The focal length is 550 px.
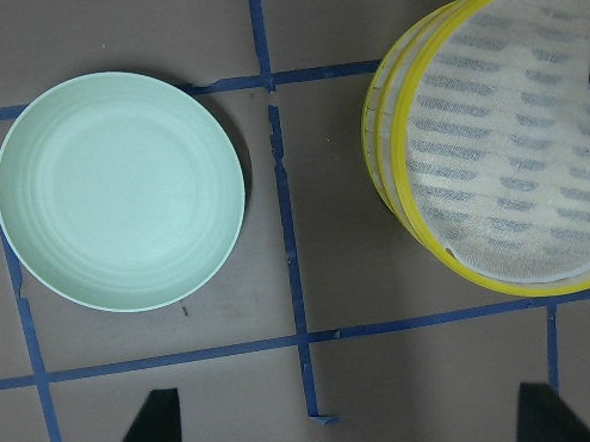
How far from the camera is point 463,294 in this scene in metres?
0.529

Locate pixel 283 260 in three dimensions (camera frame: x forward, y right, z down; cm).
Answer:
(50.9, -1.1, 3.6)

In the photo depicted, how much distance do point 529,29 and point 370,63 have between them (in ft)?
0.440

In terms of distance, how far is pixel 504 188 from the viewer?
41.5 centimetres

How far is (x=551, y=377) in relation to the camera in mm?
557

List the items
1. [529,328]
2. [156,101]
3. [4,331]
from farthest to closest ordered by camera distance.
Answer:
[529,328]
[4,331]
[156,101]

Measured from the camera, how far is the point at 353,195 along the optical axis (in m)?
0.500

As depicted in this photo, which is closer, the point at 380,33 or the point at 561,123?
the point at 561,123

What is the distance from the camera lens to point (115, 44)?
456 millimetres

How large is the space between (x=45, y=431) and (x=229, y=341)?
194 mm

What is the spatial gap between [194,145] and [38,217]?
147mm

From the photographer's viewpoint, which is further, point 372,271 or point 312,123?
point 372,271

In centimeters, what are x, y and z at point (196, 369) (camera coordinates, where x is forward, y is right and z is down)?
(52.7, -9.3, 14.0)

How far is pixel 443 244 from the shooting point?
40.5 cm

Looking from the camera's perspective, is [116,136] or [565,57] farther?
[116,136]

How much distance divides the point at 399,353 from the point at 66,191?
341mm

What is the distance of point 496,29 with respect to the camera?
15.13 inches

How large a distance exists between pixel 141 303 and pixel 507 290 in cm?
30.0

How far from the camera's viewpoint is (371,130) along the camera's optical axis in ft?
1.440

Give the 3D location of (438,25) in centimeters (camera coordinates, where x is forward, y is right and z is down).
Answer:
(37.9, 9.9, -13.6)

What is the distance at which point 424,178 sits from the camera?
16.03 inches

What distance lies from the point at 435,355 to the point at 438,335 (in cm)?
2.1

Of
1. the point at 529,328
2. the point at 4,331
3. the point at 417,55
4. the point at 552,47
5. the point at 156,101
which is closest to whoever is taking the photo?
the point at 417,55
